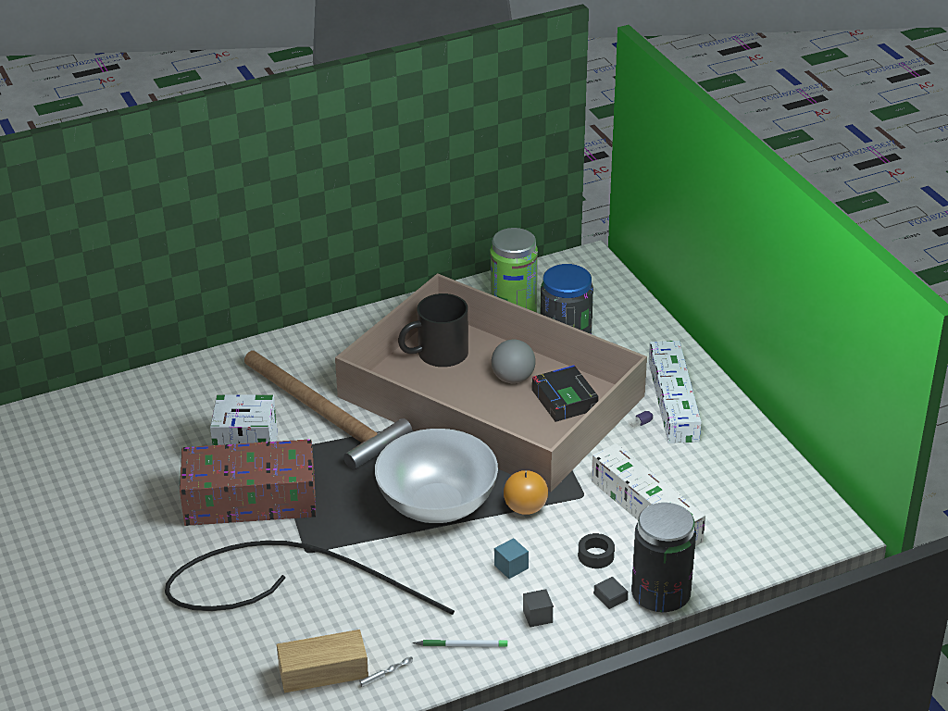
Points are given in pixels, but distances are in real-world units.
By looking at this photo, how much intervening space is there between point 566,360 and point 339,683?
2.340ft

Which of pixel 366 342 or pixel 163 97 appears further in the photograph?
pixel 163 97

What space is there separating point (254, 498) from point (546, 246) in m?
0.866

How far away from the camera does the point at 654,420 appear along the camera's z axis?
2.721 meters

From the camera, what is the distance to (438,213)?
303.4 cm

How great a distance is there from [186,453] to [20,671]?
0.391 m

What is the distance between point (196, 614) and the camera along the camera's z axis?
7.926 ft

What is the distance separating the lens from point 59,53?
194.73 inches

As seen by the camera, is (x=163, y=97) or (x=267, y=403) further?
(x=163, y=97)

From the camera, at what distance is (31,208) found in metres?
2.702

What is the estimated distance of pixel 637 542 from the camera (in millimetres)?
2363

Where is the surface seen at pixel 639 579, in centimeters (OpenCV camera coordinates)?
(21.4, 29.0, 239.0)

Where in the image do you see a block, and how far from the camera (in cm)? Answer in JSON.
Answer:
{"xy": [610, 592], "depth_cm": 241.5}

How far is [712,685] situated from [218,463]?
0.746m

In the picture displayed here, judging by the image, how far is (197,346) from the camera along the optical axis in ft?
9.759

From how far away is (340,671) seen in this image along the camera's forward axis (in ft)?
7.565

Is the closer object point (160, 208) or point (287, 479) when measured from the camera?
point (287, 479)

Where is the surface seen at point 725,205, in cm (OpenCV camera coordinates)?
(36.9, -22.0, 271.0)
